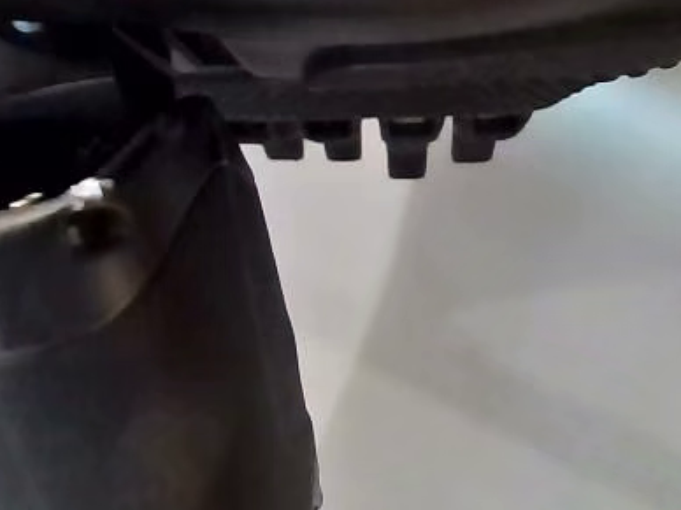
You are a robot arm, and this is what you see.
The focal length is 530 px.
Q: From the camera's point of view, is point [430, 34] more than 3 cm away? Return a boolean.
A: True
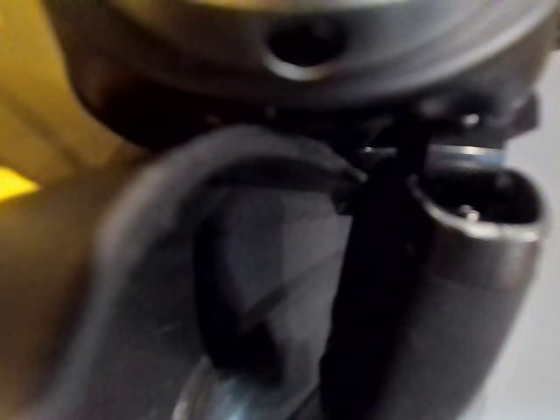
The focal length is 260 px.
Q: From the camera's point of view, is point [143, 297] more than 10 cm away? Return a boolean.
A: False
